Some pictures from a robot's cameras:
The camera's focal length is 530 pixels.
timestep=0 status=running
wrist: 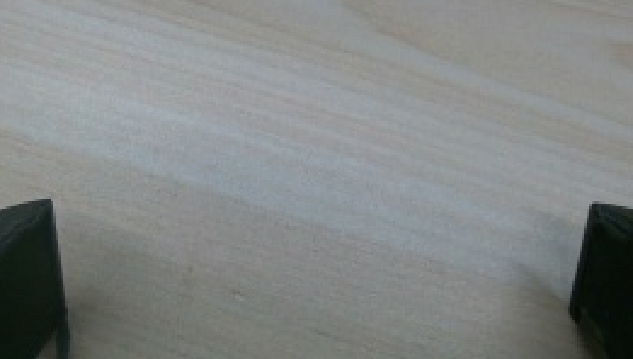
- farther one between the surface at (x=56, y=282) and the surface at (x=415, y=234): The surface at (x=415, y=234)
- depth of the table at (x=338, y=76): 12.5 cm
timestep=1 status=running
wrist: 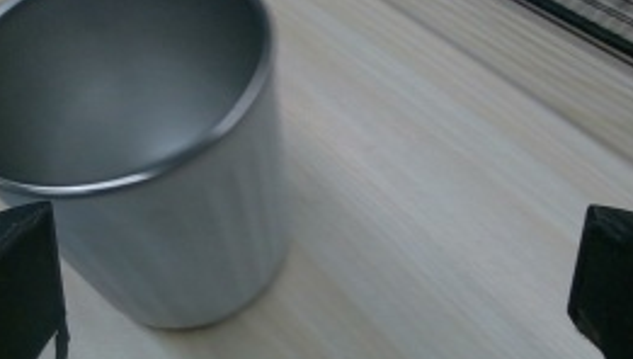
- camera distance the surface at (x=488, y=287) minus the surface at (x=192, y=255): 4.9 cm
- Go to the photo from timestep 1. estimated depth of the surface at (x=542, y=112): 24.7 cm
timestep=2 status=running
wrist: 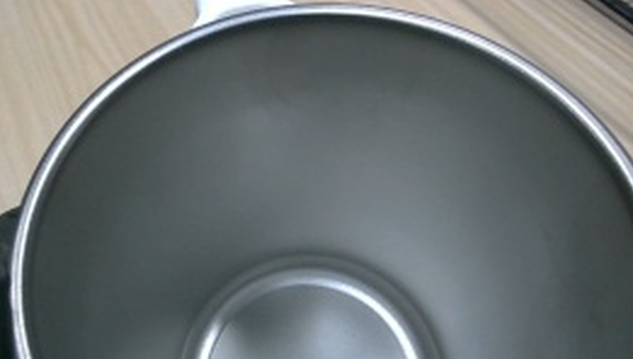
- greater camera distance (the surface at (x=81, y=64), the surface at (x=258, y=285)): The surface at (x=81, y=64)
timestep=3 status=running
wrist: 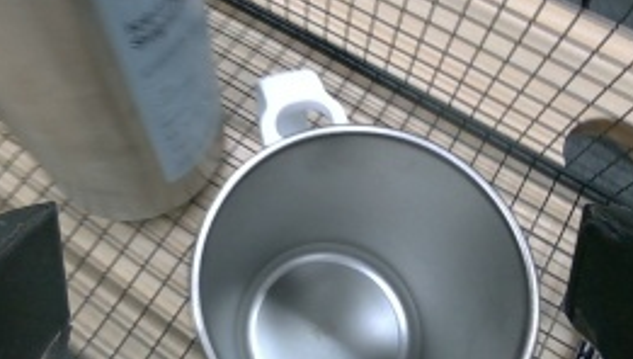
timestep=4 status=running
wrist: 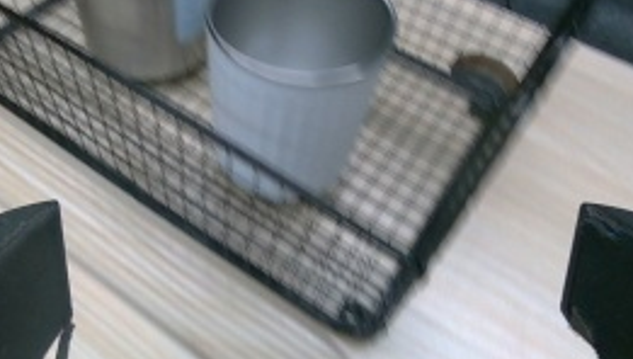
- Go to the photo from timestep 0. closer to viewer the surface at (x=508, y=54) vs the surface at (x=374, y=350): The surface at (x=374, y=350)
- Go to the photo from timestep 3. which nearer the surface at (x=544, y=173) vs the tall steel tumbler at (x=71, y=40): The tall steel tumbler at (x=71, y=40)
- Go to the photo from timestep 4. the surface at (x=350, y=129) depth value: 25.8 cm
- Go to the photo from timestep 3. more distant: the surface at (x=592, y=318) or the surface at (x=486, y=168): The surface at (x=486, y=168)
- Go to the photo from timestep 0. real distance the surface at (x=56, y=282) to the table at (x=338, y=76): 7.6 cm
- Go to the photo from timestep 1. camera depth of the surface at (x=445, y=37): 27.8 cm
